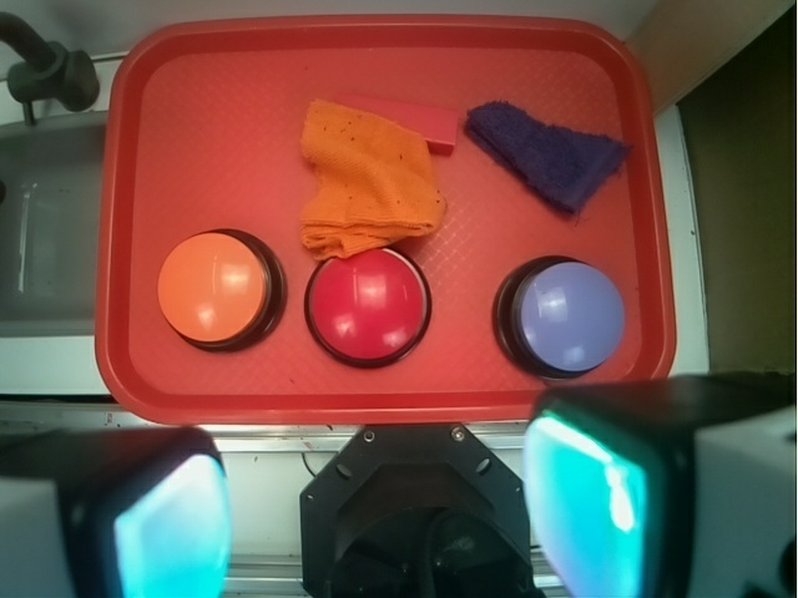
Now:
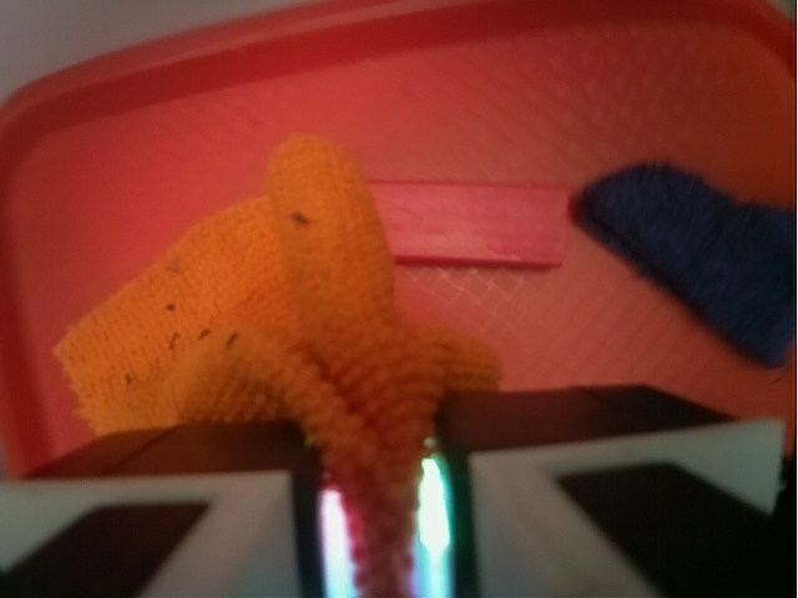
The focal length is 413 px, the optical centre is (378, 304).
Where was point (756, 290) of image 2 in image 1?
[553, 167]
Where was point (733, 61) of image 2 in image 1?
[558, 67]
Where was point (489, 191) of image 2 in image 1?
[421, 107]
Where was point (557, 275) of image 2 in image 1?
[455, 159]
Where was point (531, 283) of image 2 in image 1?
[441, 161]
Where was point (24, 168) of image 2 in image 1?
[159, 72]
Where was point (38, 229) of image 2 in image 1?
[161, 106]
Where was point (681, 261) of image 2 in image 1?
[513, 149]
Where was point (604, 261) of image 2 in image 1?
[479, 154]
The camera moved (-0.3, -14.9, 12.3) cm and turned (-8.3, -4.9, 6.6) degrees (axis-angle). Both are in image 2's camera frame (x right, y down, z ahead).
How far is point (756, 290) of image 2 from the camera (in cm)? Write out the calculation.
Match in image 1: (553, 167)
Lens distortion: too large to triangulate
Depth ≈ 13.9 cm
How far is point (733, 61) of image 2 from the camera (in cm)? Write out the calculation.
Match in image 1: (558, 67)
Lens distortion: too large to triangulate
Depth ≈ 15.0 cm
